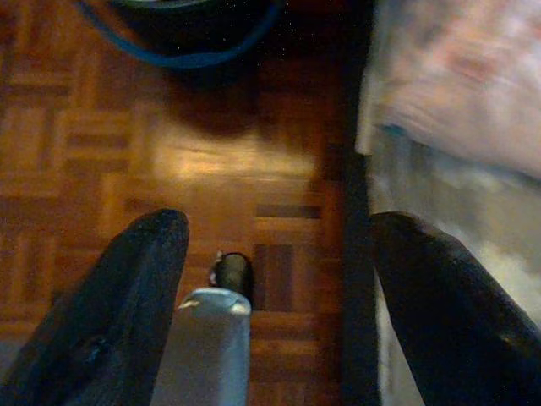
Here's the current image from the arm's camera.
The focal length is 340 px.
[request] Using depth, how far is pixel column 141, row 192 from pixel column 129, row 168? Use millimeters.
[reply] approx. 55mm
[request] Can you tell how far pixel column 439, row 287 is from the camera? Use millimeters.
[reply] approx. 68mm
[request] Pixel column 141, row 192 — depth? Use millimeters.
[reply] approx. 676mm
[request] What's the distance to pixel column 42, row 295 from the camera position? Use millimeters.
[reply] approx. 661mm
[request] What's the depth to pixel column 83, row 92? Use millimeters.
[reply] approx. 692mm
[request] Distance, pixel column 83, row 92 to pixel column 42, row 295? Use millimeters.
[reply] approx. 415mm
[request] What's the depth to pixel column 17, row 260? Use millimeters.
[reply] approx. 667mm
